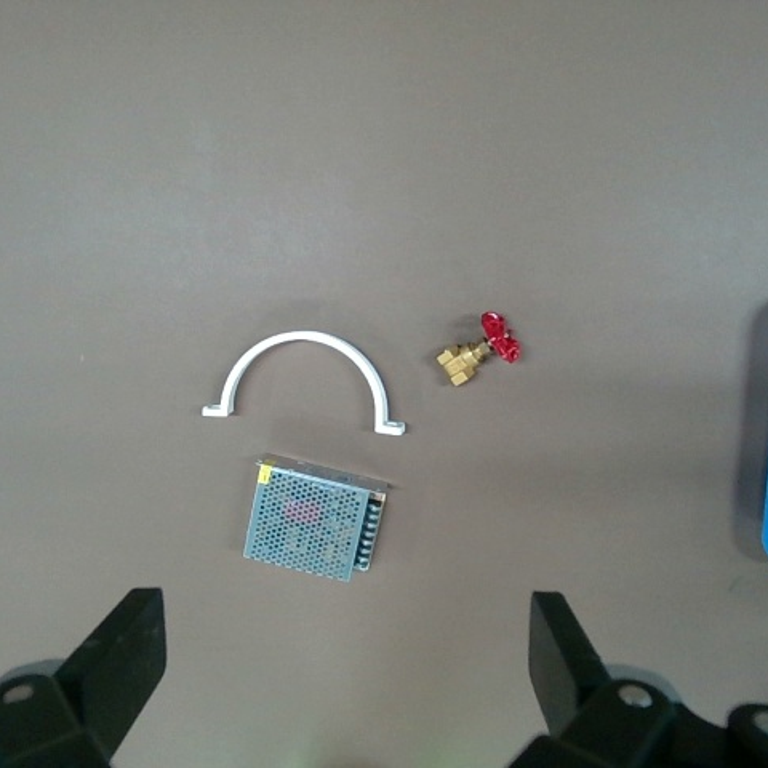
the red-handled brass valve seen at (x=480, y=352) lateral offset from the gripper axis = Right 98mm
up-down alignment to the red-handled brass valve seen at (x=480, y=352), tool frame = Up 61mm
the red-handled brass valve seen at (x=480, y=352) forward distance from tips along the gripper's axis = 425mm
